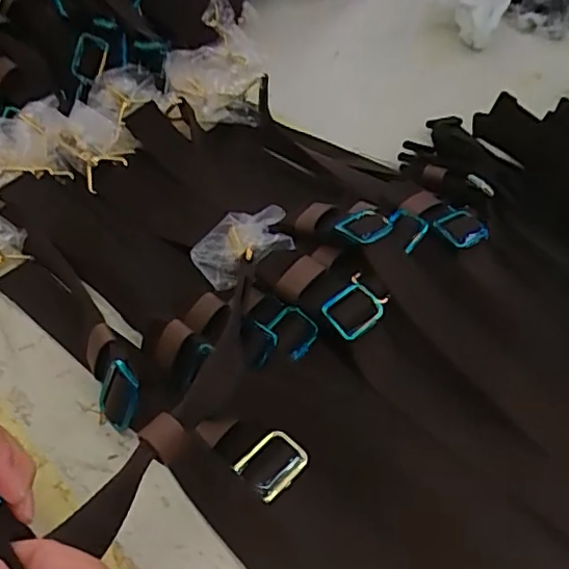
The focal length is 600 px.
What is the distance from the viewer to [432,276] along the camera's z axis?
0.45m

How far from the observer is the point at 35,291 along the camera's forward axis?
46.5 centimetres

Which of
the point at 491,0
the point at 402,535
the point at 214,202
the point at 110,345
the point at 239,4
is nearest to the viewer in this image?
the point at 402,535

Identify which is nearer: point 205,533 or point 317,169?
point 205,533

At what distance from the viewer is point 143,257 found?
0.46 meters

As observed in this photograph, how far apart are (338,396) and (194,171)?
11.15 inches

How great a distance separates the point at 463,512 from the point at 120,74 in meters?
0.50

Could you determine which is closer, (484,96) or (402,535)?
(402,535)

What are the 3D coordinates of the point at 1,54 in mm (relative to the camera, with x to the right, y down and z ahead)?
(-294, -238, 619)

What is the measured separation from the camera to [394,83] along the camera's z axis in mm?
868

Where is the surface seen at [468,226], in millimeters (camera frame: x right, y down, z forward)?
(143, -45, 476)

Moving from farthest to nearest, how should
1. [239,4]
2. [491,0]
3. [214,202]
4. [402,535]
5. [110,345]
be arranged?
[239,4], [491,0], [214,202], [110,345], [402,535]

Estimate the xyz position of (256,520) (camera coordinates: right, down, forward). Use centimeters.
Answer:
(-1.6, 13.7, 33.7)

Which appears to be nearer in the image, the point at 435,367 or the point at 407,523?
the point at 407,523

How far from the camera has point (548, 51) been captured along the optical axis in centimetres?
70.5

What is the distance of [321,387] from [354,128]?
26.88 inches

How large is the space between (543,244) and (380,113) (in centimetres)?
48.7

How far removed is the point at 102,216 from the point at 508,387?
0.35 m

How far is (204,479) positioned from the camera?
0.35 m

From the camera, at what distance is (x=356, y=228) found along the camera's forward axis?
0.45 meters

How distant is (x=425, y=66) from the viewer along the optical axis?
2.700ft

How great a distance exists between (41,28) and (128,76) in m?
0.14

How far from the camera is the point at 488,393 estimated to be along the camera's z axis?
405 mm
